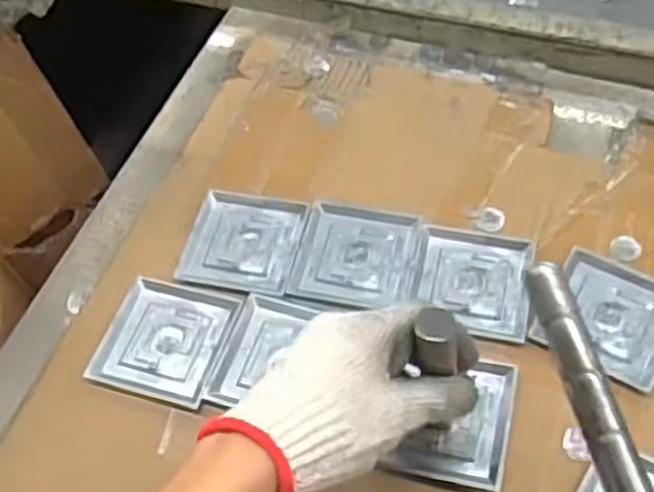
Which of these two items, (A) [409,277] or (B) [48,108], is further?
(B) [48,108]

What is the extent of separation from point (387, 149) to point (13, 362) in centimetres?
34.2

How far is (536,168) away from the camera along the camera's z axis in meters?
0.65

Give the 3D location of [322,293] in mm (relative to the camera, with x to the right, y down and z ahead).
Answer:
(-3, 36, 595)

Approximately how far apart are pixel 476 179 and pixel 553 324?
12.20 inches

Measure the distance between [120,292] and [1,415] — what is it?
0.12 meters

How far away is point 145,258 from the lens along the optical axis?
0.62m

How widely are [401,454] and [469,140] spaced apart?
0.933ft

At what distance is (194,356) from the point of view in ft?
1.88

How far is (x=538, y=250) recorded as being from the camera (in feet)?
1.99

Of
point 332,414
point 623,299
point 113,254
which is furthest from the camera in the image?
point 113,254

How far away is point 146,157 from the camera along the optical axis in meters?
0.69

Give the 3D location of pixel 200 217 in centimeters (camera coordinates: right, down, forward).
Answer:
(-10.4, -2.4, 64.3)

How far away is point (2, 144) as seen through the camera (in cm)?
66.8

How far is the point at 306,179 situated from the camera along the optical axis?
660mm

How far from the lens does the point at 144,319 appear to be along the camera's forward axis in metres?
0.59

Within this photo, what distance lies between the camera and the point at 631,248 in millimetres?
592

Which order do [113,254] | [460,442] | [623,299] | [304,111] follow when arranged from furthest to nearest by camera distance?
[304,111]
[113,254]
[623,299]
[460,442]

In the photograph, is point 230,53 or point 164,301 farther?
point 230,53

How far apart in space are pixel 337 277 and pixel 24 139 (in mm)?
306

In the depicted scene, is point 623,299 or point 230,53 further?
point 230,53

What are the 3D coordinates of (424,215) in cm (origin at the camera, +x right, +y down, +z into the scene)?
(7.9, -2.5, 62.8)
